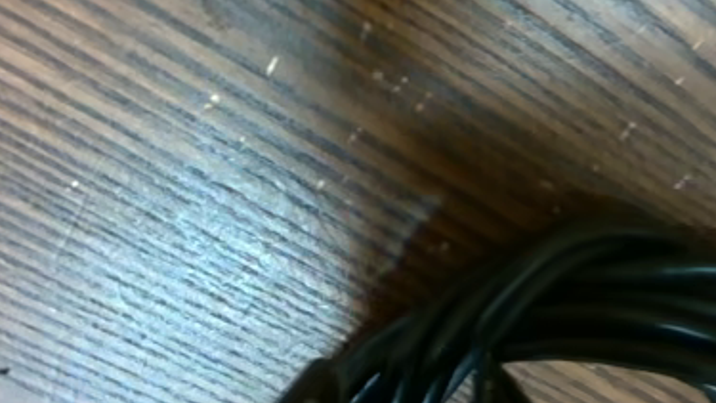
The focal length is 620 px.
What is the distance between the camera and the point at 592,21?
8.4 centimetres

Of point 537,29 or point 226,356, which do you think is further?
point 226,356

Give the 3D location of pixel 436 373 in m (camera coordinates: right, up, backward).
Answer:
(0.013, -0.028, -0.101)

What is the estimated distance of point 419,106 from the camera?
0.092m

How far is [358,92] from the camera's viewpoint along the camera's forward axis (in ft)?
0.301

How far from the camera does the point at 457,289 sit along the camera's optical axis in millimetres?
101

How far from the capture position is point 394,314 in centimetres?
10.8

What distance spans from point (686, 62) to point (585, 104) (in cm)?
1.6

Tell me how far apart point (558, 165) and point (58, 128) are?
0.253 feet

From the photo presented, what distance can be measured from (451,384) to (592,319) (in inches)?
0.99

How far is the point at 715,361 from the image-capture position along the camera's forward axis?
0.313 ft

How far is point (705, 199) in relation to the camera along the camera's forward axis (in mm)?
95

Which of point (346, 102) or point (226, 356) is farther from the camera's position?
point (226, 356)

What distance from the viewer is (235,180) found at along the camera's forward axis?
0.100m

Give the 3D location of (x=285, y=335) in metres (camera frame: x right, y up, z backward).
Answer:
(-0.012, -0.023, -0.112)

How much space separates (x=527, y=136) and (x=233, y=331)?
0.200ft

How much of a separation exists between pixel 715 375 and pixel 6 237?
0.118 meters

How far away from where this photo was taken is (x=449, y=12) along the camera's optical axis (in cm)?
8.6

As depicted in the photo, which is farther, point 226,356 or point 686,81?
point 226,356

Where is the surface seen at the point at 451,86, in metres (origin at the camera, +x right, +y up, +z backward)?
(0.014, 0.017, -0.090)

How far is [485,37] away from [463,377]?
0.179 feet
